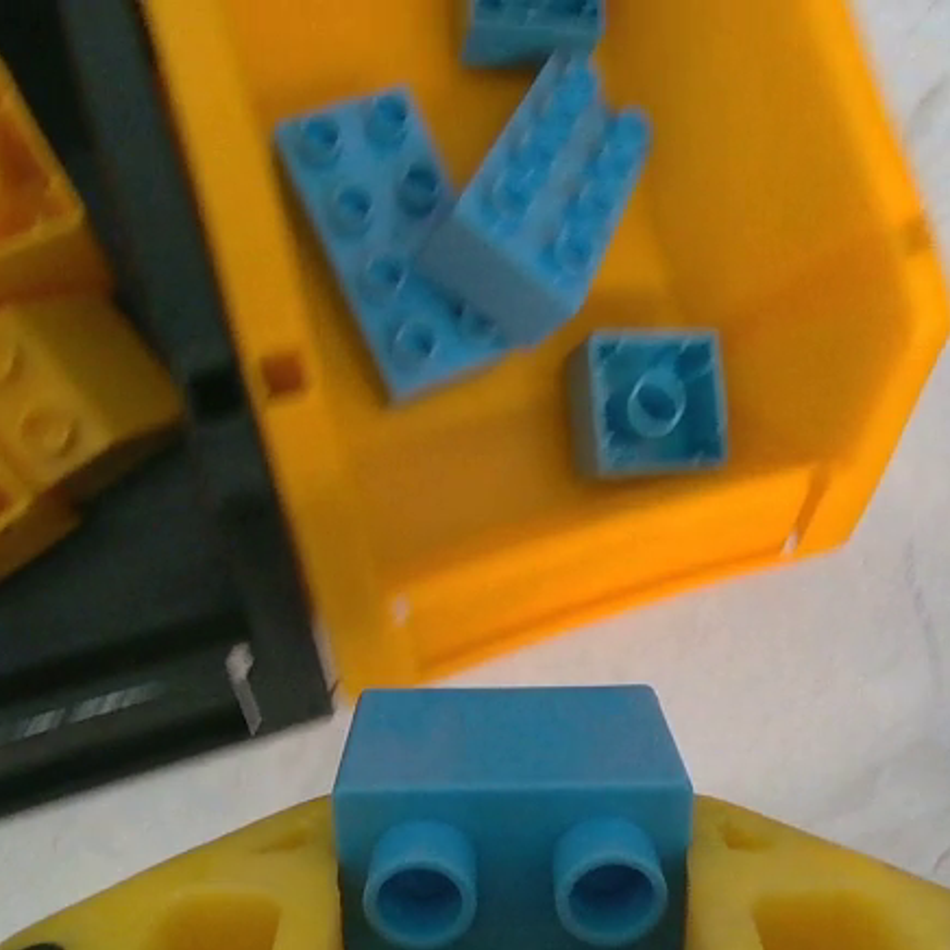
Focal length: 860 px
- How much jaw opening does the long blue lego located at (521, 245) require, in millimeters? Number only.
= 31
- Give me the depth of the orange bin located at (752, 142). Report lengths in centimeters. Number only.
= 17.6
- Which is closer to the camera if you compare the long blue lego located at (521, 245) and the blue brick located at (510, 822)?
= blue brick
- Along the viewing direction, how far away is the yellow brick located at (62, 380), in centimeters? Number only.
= 15.9
